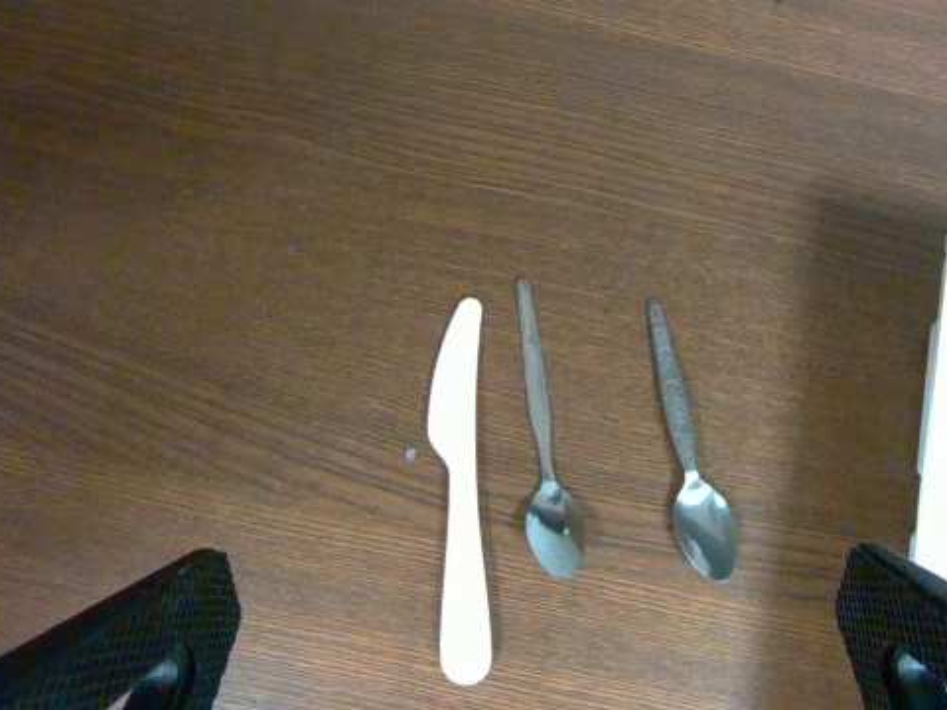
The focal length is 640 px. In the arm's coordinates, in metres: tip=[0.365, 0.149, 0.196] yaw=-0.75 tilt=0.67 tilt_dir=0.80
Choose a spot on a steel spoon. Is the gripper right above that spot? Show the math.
Steel spoon: pixel (705, 523)
Spot straight below the gripper: (530, 523)
Error right in the image ≈ 0.081 m
Error up in the image ≈ 0.001 m
Image right, in the arm's axes = (cos(yaw), sin(yaw)) = (cos(-0.75), sin(-0.75)) = (0.732, -0.682)
Image up, in the arm's axes = (-sin(yaw), cos(yaw)) = (0.682, 0.732)
Move = error right × image right + error up × image up = 0.081 × (0.732, -0.682) + 0.001 × (0.682, 0.732) = (0.060, -0.055) m
Target = tip + move = (0.365, 0.149) + (0.060, -0.055) = (0.425, 0.094) m
Length of the move = √(0.060² + (-0.055)²) = 0.081 m
Lined up (within 0.02 m)? 0.081 ≥ 0.02, so no
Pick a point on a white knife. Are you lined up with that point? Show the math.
White knife: pixel (450, 411)
Spot straight below the gripper: (530, 523)
Error right in the image ≈ -0.039 m
Error up in the image ≈ 0.052 m
Image right, in the arm's axes = (cos(yaw), sin(yaw)) = (cos(-0.75), sin(-0.75)) = (0.732, -0.682)
Image up, in the arm's axes = (-sin(yaw), cos(yaw)) = (0.682, 0.732)
Move = error right × image right + error up × image up = -0.039 × (0.732, -0.682) + 0.052 × (0.682, 0.732) = (0.007, 0.065) m
Target = tip + move = (0.365, 0.149) + (0.007, 0.065) = (0.372, 0.214) m
Length of the move = √(0.007² + 0.065²) = 0.065 m
Lined up (within 0.02 m)? 0.065 ≥ 0.02, so no
